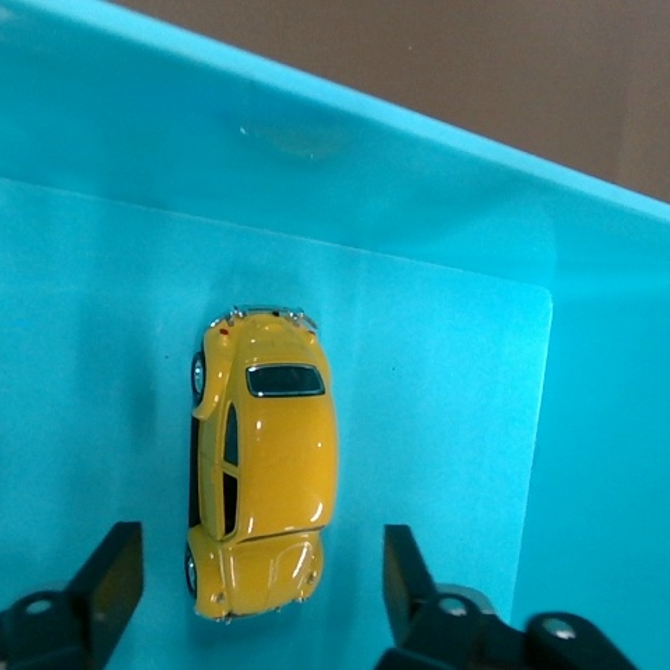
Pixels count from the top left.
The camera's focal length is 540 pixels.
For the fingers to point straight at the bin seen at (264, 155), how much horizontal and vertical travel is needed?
The in-plane displacement between the gripper axis and the bin amounts to 0.3 centimetres right and 10.9 centimetres up.
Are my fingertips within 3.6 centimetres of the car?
yes
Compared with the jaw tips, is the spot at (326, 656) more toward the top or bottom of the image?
The spot at (326, 656) is nearer the bottom of the image than the jaw tips.
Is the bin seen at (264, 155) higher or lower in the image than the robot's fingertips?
In the image, the bin seen at (264, 155) appears higher than the robot's fingertips.
